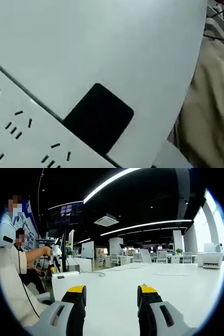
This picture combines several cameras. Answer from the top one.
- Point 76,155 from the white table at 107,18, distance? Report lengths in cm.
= 18.1
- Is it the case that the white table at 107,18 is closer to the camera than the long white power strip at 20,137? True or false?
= false
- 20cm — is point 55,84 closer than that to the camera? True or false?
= true
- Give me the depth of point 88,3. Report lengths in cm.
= 22.8
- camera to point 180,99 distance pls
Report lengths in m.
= 0.196
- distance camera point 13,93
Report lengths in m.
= 0.126
